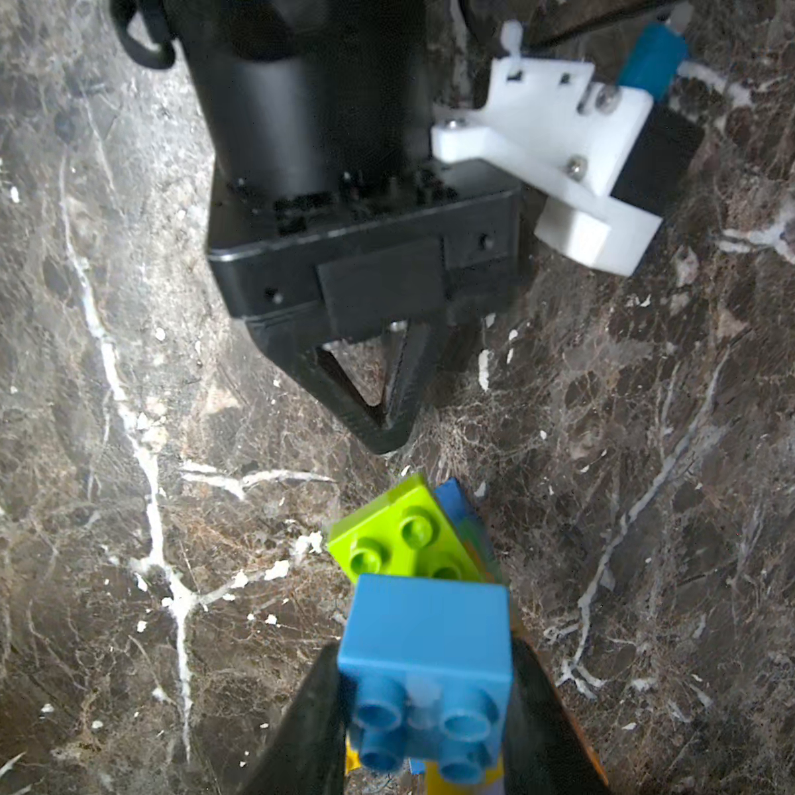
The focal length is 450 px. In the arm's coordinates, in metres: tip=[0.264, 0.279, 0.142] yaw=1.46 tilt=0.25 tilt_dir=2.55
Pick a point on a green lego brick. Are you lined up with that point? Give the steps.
Green lego brick: at (409, 542)
Spot straight below the gripper: (419, 663)
Offset right in the image ≈ 0.000 m
Offset up in the image ≈ 0.014 m
Image right, in the arm's axes = (cos(yaw), sin(yaw)) = (cos(1.46), sin(1.46)) = (0.111, 0.994)
Image up, in the arm's axes = (-sin(yaw), cos(yaw)) = (-0.994, 0.111)
Move = offset right * image right + offset up * image up = 0.000 * (0.111, 0.994) + 0.014 * (-0.994, 0.111) = (-0.014, 0.002) m
Goal = tip + move = (0.264, 0.279) + (-0.014, 0.002) = (0.250, 0.281) m
Length of the move = sqrt((-0.014)^2 + 0.002^2) = 0.014 m
Lined up (within 0.02 m)? 0.014 < 0.02, so yes
